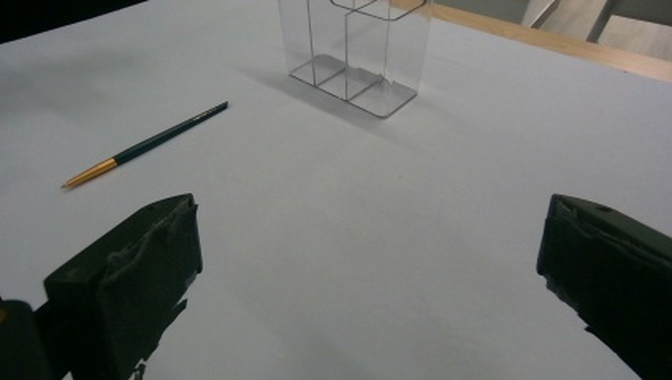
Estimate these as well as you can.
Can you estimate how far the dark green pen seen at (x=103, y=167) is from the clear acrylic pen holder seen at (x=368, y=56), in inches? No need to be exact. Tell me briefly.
~9 in
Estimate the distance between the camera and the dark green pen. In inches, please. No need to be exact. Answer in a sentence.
I'd estimate 10 in.
